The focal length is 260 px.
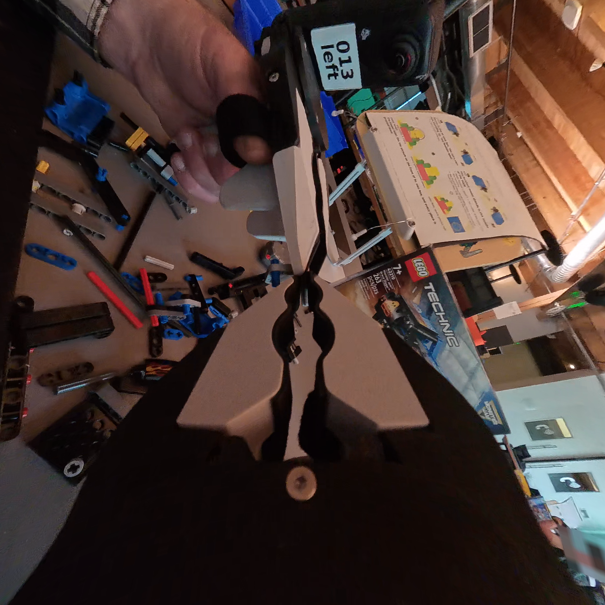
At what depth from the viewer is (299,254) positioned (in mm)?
137

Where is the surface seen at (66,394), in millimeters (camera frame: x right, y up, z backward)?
(-131, -51, -146)

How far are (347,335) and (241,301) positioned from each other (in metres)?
0.203

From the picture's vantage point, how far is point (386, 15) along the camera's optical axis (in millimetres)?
149

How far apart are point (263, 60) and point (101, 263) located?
16.4cm

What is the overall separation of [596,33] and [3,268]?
5060 millimetres

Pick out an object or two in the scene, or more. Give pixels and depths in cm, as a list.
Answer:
- thin pale pin (305, 296): 13.4 cm
- kit box (430, 315): 33.7 cm

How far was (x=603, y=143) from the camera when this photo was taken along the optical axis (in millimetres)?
3408

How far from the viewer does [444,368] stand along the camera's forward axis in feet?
1.127

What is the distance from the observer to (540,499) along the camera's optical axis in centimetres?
323.9

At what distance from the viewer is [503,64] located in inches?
195.38

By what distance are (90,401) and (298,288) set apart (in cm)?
14.0

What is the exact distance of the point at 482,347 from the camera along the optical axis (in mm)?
3608

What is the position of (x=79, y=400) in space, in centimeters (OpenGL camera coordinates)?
(-12.7, -5.6, -15.0)

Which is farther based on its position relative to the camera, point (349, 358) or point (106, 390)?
point (106, 390)

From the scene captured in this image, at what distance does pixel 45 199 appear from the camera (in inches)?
6.53

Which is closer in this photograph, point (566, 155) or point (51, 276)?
point (51, 276)

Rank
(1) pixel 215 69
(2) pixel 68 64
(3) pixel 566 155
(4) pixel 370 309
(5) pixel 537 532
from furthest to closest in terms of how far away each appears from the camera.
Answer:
(3) pixel 566 155, (4) pixel 370 309, (2) pixel 68 64, (1) pixel 215 69, (5) pixel 537 532
